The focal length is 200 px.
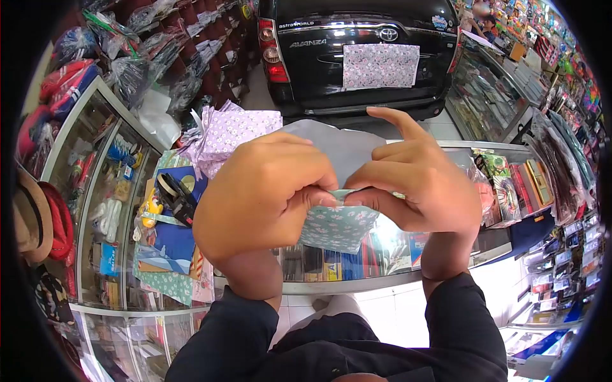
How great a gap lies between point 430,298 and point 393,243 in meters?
0.299

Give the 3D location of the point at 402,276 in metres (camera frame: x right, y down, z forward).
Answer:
(0.194, 0.193, 0.360)

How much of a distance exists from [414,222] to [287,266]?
1.739 feet

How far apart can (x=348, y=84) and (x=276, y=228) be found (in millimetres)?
1156

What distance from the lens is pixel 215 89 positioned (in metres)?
1.401

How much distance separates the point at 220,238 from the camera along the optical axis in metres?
0.137

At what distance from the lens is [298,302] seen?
1252 millimetres

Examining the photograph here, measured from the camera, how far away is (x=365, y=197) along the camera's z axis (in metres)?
0.169

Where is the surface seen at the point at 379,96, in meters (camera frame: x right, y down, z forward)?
(0.623, -0.851, 1.615)

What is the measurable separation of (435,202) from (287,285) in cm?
35.7

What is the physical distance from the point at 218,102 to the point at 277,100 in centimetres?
67.5

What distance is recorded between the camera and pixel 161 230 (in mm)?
450

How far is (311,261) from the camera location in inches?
23.00

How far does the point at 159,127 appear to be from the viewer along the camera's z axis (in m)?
0.722

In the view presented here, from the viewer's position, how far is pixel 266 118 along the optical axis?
347 mm

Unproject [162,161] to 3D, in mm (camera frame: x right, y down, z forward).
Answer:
(-571, -99, 576)

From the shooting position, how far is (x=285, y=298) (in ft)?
4.142
